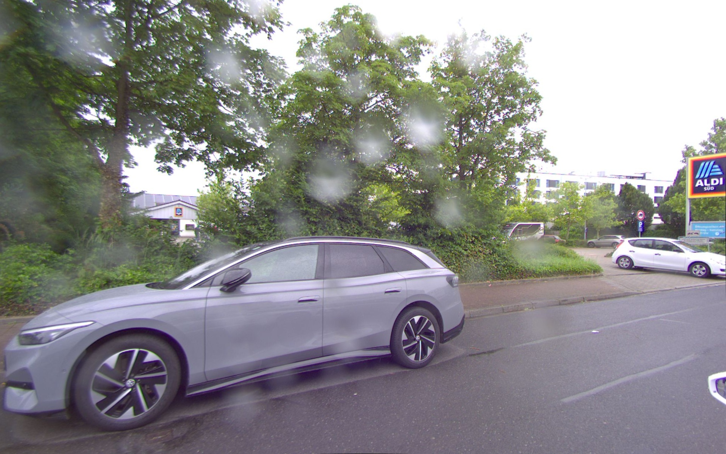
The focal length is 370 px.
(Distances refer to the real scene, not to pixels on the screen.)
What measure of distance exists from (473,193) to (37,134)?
12.9 meters

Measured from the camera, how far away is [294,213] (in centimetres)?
864

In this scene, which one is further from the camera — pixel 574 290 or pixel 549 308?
pixel 574 290

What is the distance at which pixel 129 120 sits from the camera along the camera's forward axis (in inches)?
377

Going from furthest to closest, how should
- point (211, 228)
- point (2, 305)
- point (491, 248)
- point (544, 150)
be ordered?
1. point (544, 150)
2. point (491, 248)
3. point (211, 228)
4. point (2, 305)

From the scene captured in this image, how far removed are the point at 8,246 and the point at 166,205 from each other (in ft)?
200

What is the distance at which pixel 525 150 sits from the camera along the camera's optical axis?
41.5 feet

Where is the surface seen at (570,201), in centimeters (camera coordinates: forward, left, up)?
(4855, -2665, 350)

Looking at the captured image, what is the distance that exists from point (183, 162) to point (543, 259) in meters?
12.9

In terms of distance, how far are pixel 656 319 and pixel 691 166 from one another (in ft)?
74.0

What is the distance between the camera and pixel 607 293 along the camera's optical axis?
10.4 meters

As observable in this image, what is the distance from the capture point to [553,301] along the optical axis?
29.9 feet

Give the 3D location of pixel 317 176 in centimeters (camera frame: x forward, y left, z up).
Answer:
(874, 114, 121)

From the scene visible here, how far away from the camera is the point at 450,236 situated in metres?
11.2

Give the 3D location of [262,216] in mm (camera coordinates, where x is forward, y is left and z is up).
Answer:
(8073, 2244, 266)

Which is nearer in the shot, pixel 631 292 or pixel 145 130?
pixel 631 292

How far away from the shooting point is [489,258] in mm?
11472

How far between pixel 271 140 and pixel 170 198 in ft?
195

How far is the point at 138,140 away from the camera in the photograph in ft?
38.6

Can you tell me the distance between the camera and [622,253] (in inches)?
676

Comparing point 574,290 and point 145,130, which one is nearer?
point 574,290

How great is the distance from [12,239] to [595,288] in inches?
544

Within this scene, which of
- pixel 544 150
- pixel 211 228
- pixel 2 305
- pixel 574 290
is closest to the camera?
pixel 2 305
